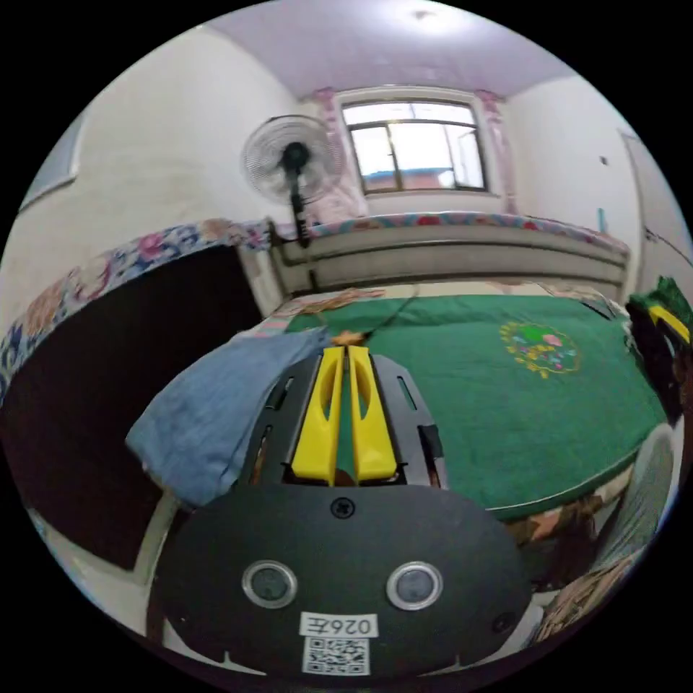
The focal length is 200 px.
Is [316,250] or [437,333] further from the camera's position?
[316,250]

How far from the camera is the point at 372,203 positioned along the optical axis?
318.8 cm

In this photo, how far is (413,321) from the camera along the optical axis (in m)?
0.85

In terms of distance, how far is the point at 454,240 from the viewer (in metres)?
1.40

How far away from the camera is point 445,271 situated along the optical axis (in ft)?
5.22

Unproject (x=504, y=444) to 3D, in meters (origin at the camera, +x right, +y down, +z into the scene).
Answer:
(0.337, 0.199, 0.340)

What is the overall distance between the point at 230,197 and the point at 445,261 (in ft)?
5.84

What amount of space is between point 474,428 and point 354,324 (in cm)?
66.2

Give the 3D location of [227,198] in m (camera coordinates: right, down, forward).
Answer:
(-0.872, -1.099, 1.037)

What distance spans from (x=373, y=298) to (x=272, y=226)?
1147 millimetres

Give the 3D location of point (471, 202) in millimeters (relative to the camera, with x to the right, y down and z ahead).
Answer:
(2238, -2769, 2737)

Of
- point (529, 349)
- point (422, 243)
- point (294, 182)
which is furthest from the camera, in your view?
point (422, 243)

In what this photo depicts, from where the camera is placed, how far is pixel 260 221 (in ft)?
4.24

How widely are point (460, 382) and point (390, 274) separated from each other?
4.567ft

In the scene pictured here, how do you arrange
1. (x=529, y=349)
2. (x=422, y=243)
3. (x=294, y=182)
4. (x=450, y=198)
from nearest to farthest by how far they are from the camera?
(x=529, y=349)
(x=294, y=182)
(x=422, y=243)
(x=450, y=198)

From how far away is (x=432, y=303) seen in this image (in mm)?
917

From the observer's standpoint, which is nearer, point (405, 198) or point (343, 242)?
point (343, 242)

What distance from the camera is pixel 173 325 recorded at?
0.67 meters

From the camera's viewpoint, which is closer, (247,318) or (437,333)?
(437,333)

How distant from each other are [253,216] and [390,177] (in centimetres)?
320.4

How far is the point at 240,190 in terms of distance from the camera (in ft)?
3.76

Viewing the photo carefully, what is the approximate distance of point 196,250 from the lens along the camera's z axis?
732 mm

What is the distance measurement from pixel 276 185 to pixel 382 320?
3.382 feet
